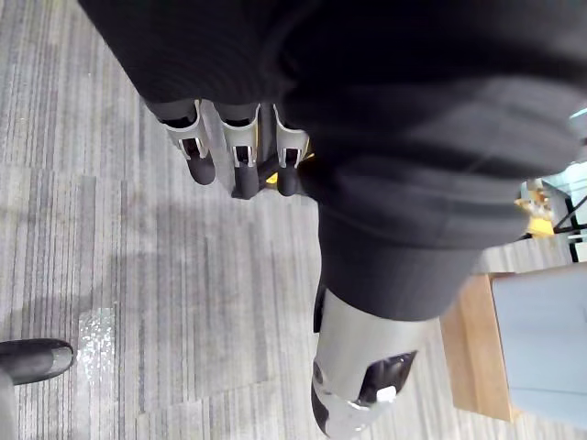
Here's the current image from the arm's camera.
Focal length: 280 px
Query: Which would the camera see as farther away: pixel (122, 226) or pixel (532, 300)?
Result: Probably pixel (532, 300).
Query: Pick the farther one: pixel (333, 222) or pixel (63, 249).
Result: Farther: pixel (63, 249)
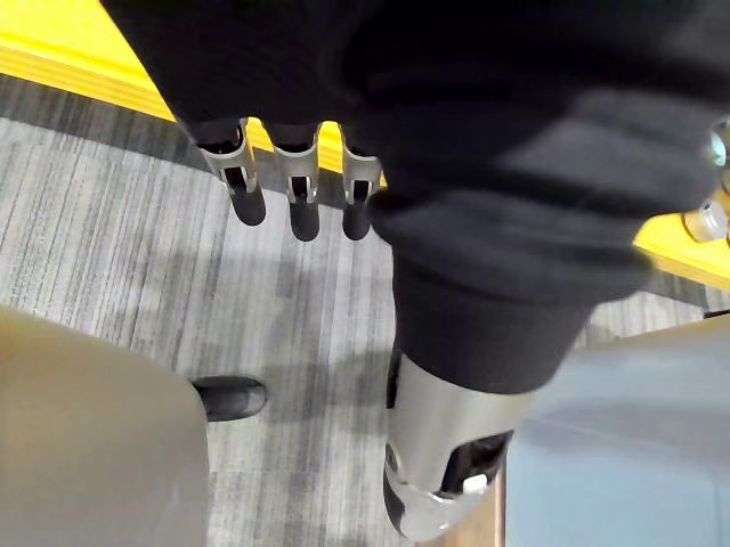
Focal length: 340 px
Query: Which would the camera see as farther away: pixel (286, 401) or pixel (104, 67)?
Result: Probably pixel (286, 401).
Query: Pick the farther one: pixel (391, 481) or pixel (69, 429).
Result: Farther: pixel (69, 429)
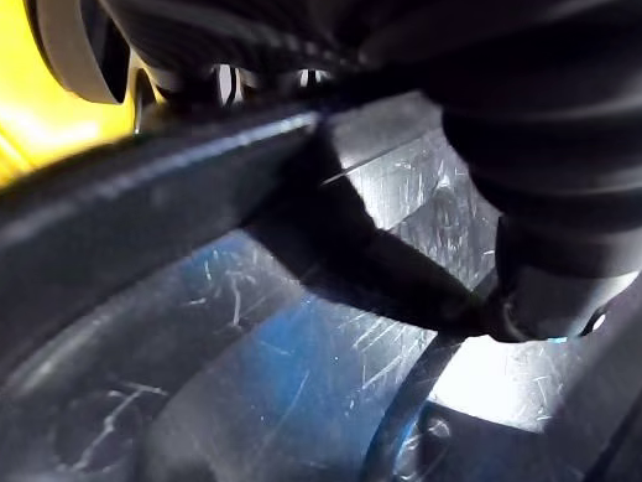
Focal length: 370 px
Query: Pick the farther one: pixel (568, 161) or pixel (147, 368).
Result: Farther: pixel (147, 368)
